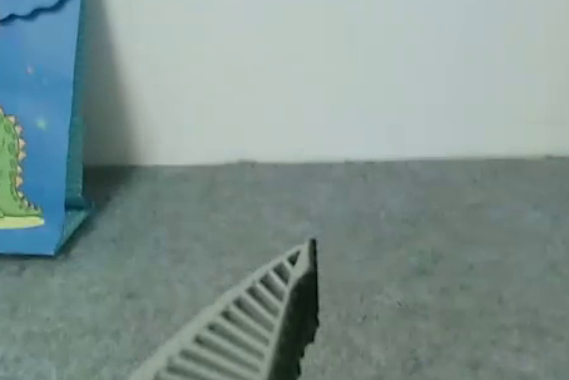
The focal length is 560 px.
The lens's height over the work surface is 301 mm.
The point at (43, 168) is 62 mm above the work surface.
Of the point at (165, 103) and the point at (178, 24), the point at (178, 24) is higher.
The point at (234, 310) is 226 mm above the work surface.
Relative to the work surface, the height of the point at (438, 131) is 29 mm.
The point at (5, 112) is 100 mm above the work surface.
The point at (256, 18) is 147 mm above the work surface.
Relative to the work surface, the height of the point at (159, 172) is 0 mm.
